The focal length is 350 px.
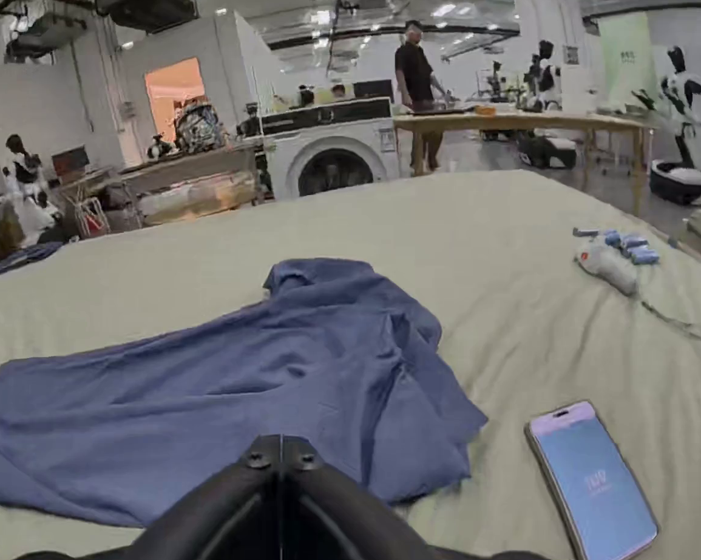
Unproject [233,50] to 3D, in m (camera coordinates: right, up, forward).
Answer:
(-1.915, 4.232, 5.124)

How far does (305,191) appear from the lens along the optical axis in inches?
62.57

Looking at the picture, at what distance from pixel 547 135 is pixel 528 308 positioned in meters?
4.298

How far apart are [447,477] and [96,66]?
7092 mm

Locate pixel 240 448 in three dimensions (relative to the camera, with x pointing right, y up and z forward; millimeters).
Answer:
(-92, -150, 269)

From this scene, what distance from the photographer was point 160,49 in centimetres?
484.9

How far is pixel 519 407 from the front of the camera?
0.950 feet

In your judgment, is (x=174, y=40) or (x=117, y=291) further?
(x=174, y=40)

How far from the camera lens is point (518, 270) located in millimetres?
506

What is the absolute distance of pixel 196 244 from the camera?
0.793m

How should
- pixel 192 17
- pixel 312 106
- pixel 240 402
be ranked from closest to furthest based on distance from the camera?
pixel 240 402
pixel 312 106
pixel 192 17

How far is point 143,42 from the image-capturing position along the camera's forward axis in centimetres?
470.9

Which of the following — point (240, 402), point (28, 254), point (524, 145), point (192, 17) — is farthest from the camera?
point (192, 17)

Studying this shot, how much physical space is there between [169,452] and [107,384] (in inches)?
6.32

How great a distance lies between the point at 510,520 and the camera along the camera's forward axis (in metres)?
0.200

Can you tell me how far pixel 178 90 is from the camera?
541.9 cm

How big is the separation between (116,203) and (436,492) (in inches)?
250.26

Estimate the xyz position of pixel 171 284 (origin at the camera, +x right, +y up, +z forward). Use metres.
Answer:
(-0.340, -0.008, 0.597)

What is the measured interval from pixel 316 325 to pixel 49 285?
2.557 ft

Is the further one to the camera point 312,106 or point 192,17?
point 192,17

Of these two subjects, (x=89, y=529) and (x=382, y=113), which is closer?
(x=89, y=529)

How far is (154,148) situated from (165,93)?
3427mm

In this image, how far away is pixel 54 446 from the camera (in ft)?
0.816
